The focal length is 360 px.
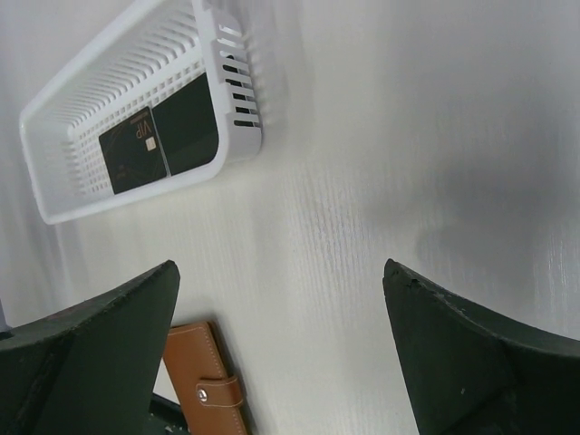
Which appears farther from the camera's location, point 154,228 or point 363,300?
point 154,228

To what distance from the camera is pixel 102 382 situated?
8.6 centimetres

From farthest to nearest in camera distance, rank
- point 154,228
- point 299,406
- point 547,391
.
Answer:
point 154,228 → point 299,406 → point 547,391

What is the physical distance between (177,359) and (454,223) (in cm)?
23.6

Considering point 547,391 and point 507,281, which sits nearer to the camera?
point 547,391

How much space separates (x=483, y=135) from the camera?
141 mm

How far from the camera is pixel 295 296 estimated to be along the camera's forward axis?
0.711 feet

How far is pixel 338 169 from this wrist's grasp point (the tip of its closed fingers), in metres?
0.07

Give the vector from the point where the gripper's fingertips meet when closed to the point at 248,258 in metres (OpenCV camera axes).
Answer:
(-0.024, 0.005, 0.087)

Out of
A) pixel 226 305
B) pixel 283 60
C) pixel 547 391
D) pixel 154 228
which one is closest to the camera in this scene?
pixel 547 391

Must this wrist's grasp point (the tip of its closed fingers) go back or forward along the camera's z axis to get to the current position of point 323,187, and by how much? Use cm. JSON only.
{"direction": "forward", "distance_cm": 4.2}

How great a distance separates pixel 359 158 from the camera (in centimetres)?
17.6

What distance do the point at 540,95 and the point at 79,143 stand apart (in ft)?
1.22

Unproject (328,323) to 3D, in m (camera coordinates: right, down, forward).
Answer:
(0.022, 0.059, 0.205)

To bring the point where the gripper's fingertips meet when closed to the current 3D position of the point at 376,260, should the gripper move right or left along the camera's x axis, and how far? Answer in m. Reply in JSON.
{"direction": "right", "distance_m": 0.048}

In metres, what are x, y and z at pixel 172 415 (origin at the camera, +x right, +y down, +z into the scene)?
(-0.112, 0.186, 0.335)

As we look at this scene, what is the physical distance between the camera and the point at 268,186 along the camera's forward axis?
21.4 centimetres

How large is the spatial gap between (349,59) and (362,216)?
0.251 feet

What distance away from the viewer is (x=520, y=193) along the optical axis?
0.450 feet

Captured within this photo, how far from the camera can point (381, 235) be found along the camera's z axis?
176mm

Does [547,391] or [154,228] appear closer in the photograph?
[547,391]

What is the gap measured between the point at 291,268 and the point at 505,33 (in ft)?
0.50

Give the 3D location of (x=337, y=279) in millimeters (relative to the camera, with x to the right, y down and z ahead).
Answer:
(26, 33, 196)

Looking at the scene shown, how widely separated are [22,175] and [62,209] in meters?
0.19

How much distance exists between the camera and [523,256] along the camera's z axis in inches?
5.53

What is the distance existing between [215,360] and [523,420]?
0.727 ft

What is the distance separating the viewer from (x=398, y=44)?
0.15 metres
